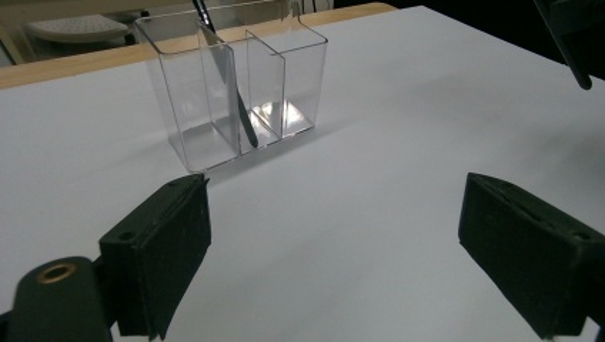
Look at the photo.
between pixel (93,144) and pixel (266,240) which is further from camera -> pixel (93,144)
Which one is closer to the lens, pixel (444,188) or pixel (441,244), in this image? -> pixel (441,244)
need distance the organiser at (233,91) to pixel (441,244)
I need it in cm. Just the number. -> 18.4
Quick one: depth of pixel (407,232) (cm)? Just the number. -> 22.6
